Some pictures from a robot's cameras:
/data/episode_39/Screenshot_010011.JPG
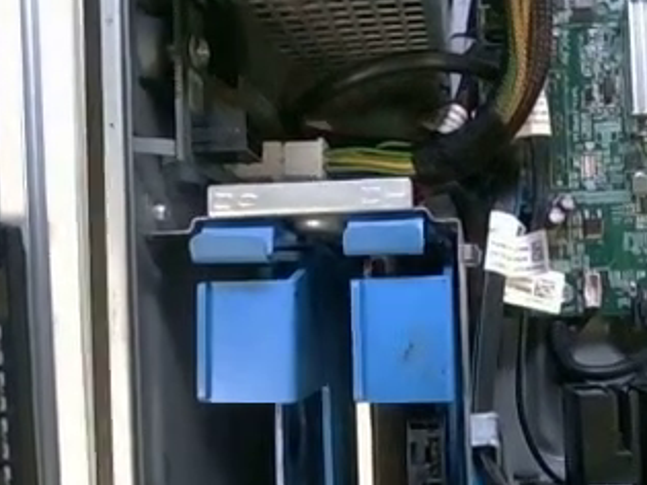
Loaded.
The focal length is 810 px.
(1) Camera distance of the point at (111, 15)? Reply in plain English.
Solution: The point at (111, 15) is at a depth of 17.3 centimeters.
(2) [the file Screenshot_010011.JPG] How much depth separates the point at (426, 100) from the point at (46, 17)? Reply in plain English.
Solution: Relative to the point at (426, 100), the point at (46, 17) is further back by 6.2 centimeters.
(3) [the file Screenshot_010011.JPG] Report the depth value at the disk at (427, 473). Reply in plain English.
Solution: The disk at (427, 473) lies at roughly 17.3 centimeters from the camera.
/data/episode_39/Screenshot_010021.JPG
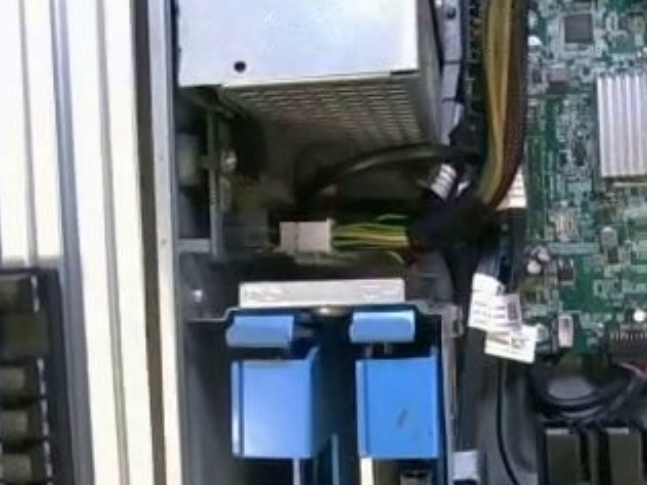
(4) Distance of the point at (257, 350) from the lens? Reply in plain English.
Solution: From the viewpoint of this photo, the point at (257, 350) is 22.6 centimeters away.
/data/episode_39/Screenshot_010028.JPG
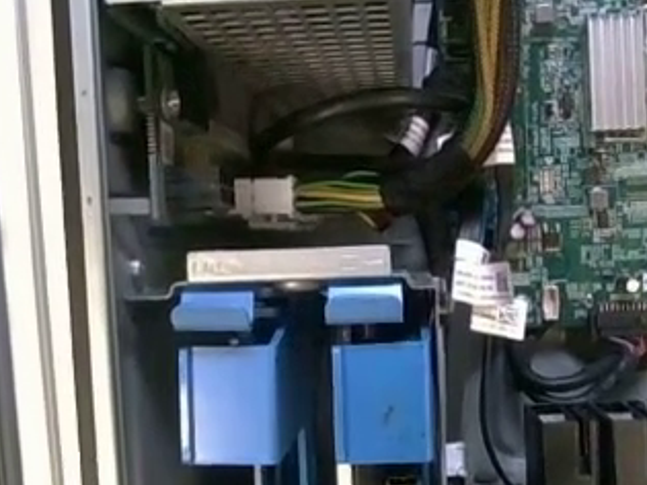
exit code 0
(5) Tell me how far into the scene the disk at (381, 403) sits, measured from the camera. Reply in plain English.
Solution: The distance between the lens and the disk at (381, 403) is 17.5 centimeters.
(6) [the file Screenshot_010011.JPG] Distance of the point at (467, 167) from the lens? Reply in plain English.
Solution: Relative to the camera, the point at (467, 167) sits at a depth of 24.3 centimeters.
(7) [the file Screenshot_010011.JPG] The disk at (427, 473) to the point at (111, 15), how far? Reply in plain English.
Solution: The 3D distance between the disk at (427, 473) and the point at (111, 15) comes to 11.8 centimeters.
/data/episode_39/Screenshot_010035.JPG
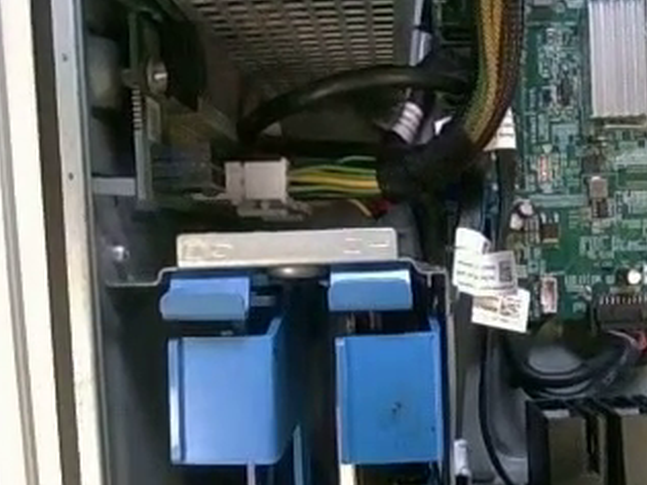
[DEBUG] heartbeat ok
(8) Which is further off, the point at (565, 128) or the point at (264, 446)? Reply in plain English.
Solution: Looking at the point at (565, 128) and the point at (264, 446), the one further back is the point at (565, 128).
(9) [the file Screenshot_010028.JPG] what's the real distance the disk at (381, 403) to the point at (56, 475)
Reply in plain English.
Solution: The distance separating the disk at (381, 403) and the point at (56, 475) is roughly 22.7 centimeters.
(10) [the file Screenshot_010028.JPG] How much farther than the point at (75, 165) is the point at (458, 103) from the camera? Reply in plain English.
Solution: The point at (458, 103) is more remote from the camera than the point at (75, 165) by 7.3 centimeters.
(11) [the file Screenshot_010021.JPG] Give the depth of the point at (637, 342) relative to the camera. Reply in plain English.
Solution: The z-distance from the camera to the point at (637, 342) is 32.7 centimeters.
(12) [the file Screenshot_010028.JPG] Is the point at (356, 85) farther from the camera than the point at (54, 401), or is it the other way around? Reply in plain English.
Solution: Measured from the camera, the farther of the point at (356, 85) and the point at (54, 401) is the point at (54, 401).
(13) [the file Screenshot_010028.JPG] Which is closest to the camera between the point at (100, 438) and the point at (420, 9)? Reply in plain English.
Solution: Between the point at (100, 438) and the point at (420, 9), the lens is nearest to the point at (100, 438).
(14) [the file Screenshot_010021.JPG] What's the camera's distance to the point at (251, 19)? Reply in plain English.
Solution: As far as I can tell, the point at (251, 19) is 21.3 centimeters from the camera.
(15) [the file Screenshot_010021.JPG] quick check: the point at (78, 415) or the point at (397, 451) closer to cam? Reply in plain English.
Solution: The nearer to the camera, of the point at (78, 415) and the point at (397, 451), is the point at (397, 451).
